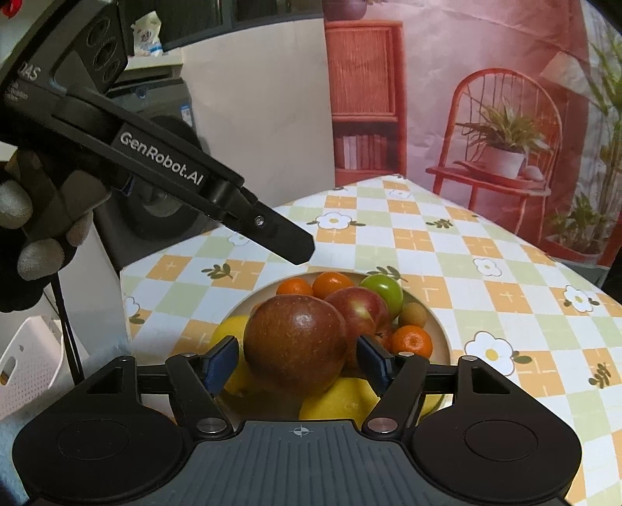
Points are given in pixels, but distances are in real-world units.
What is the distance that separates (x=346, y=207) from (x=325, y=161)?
2.321ft

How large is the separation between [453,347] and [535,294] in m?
0.17

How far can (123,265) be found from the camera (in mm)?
869

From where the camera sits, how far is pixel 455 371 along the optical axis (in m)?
0.08

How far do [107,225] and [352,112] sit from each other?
820mm

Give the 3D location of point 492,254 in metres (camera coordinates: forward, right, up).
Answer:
(0.348, 0.277, 0.025)

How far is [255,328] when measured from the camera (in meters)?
0.13

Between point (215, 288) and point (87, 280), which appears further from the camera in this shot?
point (87, 280)

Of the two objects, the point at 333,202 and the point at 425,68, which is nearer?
the point at 333,202

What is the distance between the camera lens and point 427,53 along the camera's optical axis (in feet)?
1.79

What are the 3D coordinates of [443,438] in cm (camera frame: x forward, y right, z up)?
(4.8, 3.1, -3.5)

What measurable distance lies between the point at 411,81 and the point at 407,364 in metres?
0.79

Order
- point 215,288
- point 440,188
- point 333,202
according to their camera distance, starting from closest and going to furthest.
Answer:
point 215,288 → point 333,202 → point 440,188

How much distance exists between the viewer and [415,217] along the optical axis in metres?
0.44

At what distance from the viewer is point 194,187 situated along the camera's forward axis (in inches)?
3.84

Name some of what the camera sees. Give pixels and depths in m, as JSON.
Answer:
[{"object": "fruit plate", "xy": [439, 333], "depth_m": 0.222}, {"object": "dark red apple", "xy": [296, 343], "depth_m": 0.118}]

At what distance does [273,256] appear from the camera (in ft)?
1.23

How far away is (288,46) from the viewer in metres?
0.85
